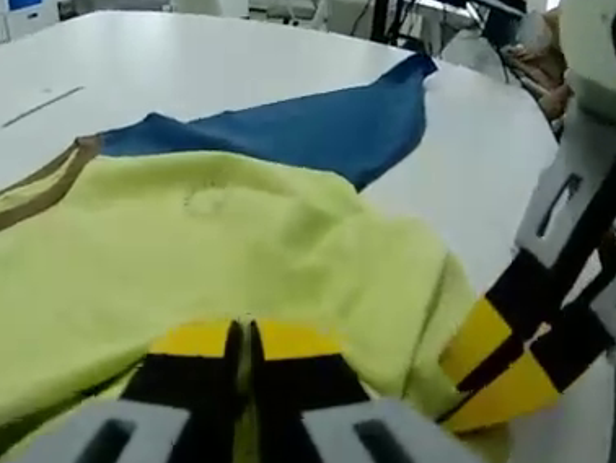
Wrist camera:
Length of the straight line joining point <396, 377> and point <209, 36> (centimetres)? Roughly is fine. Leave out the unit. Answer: 59
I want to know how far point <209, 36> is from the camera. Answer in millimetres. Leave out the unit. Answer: 513
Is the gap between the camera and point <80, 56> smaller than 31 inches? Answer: Yes.
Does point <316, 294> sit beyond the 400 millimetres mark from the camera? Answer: No.
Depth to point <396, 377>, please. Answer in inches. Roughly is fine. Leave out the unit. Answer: 5
